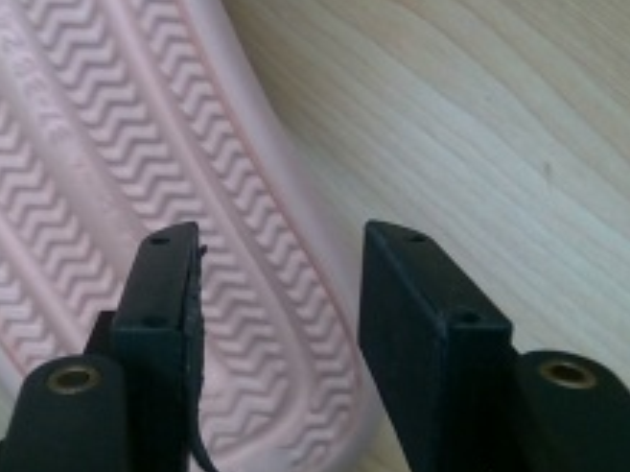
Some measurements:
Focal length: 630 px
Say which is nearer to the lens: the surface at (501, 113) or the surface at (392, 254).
The surface at (392, 254).
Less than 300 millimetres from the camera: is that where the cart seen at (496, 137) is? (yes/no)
Not visible.
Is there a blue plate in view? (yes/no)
No.
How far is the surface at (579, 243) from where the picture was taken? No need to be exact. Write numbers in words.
Two hundred twenty millimetres.
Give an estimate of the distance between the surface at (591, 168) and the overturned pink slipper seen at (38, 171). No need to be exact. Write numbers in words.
One hundred eighty millimetres.
